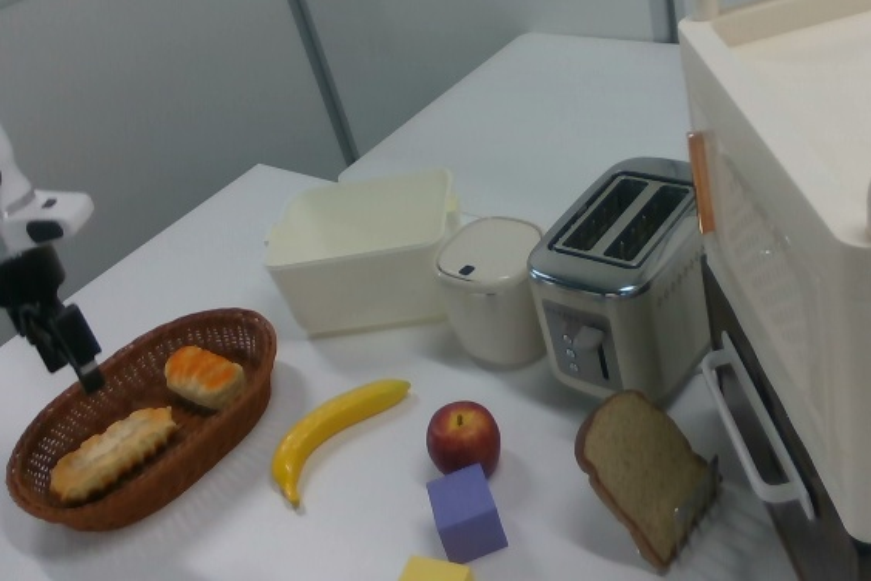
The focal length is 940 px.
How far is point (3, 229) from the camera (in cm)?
91.1
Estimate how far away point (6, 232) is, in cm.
91.3
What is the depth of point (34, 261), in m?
0.946
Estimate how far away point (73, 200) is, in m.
0.955
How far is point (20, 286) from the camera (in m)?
0.942
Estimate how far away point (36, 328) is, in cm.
96.9
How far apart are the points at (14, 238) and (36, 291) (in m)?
0.064
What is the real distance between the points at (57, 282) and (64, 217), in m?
0.087
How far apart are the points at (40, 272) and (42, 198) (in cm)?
7.5
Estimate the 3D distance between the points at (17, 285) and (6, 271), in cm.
1.8
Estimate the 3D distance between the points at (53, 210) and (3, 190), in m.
0.048
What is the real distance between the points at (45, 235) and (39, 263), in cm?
4.3
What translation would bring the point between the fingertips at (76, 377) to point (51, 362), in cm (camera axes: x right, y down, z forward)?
-3.7, -1.4, 2.1
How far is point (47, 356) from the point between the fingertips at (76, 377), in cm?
4.8
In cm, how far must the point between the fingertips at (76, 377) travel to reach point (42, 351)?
5.2
